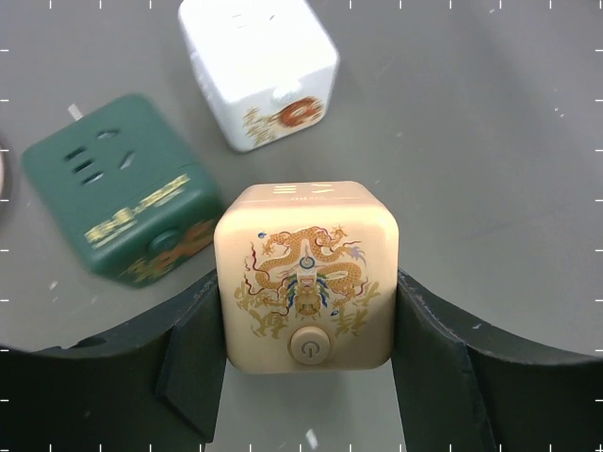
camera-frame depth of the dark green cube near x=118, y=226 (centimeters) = 13.4
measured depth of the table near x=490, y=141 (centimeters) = 22.6
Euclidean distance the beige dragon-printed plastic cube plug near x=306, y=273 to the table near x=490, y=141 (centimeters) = 17.5
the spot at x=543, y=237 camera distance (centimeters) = 21.1
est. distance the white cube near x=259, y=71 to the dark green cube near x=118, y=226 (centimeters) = 8.6
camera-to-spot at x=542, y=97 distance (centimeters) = 24.0
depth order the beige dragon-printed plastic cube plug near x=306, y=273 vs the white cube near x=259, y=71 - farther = white cube
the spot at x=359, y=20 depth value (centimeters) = 24.4
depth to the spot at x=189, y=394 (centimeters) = 9.3
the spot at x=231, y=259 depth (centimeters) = 11.2
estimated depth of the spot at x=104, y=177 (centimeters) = 13.8
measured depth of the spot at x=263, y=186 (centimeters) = 14.5
